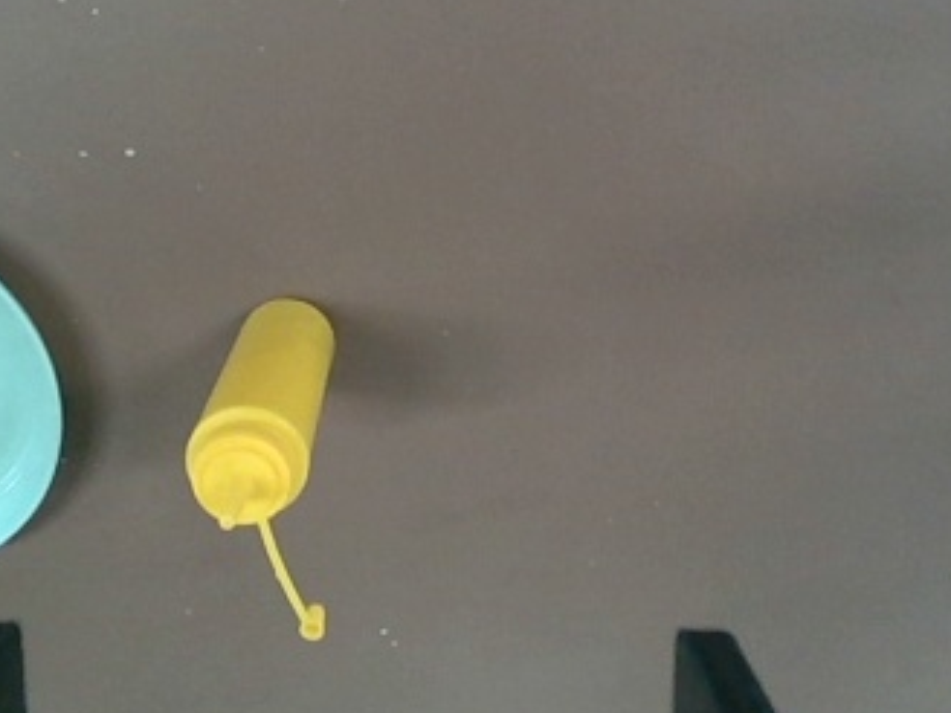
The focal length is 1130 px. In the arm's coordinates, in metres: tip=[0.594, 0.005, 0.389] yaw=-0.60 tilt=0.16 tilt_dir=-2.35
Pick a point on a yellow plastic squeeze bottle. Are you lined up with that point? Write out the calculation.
Yellow plastic squeeze bottle: at (256, 433)
Where the gripper would land: (423, 154)
Gap right in the image ≈ -0.063 m
Gap up in the image ≈ -0.080 m
Image right, in the arm's axes = (cos(yaw), sin(yaw)) = (cos(-0.60), sin(-0.60)) = (0.825, -0.565)
Image up, in the arm's axes = (-sin(yaw), cos(yaw)) = (0.565, 0.825)
Move = gap right · image right + gap up · image up = -0.063 · (0.825, -0.565) + (-0.080) · (0.565, 0.825) = (-0.097, -0.030) m
New position = tip + move = (0.594, 0.005) + (-0.097, -0.030) = (0.497, -0.025) m
Length of the move = √((-0.097)² + (-0.030)²) = 0.102 m
Lined up (within 0.02 m)? 0.102 ≥ 0.02, so no
